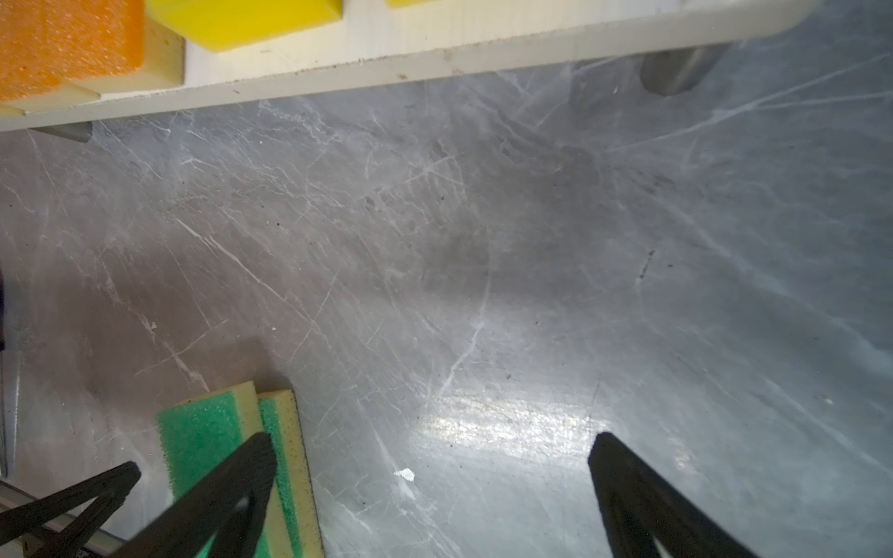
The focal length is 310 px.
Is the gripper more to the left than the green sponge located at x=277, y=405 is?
no
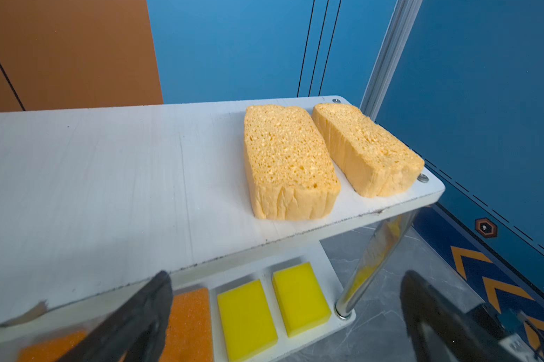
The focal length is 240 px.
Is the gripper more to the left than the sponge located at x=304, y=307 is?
yes
